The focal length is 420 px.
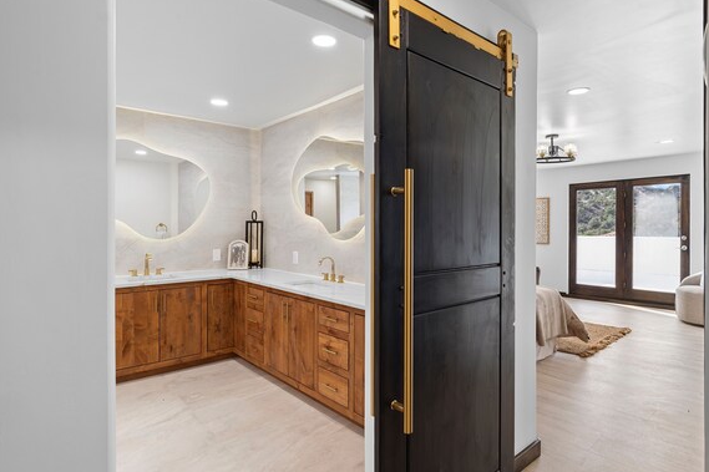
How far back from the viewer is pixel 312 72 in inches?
128

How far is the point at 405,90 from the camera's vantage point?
4.97 ft

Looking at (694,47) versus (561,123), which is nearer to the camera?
(694,47)

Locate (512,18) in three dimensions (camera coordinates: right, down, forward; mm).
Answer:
(876, -1204, 2292)

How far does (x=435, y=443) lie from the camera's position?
5.53 ft

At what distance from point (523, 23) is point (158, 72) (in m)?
2.62

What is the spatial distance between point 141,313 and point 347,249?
1.96 meters

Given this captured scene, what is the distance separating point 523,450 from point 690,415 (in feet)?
5.38

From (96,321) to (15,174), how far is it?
372 millimetres

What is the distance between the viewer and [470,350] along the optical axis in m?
1.86

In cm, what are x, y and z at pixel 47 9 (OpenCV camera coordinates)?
(-68, -51, 96)

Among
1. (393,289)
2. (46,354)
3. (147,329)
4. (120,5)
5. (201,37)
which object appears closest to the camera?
(46,354)

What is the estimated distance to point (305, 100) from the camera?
396cm

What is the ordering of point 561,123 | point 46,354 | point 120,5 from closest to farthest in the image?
1. point 46,354
2. point 120,5
3. point 561,123

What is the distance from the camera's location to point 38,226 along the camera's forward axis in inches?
37.8

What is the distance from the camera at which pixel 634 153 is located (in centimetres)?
680

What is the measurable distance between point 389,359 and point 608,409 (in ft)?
8.72

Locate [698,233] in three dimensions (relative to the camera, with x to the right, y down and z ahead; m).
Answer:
(5.62, -0.04, 6.67)

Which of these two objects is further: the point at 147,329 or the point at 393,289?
the point at 147,329

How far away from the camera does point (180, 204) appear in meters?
4.65

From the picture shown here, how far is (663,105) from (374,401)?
4.45 meters

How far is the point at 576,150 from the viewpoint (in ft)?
20.0

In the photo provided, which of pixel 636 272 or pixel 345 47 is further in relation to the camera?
pixel 636 272
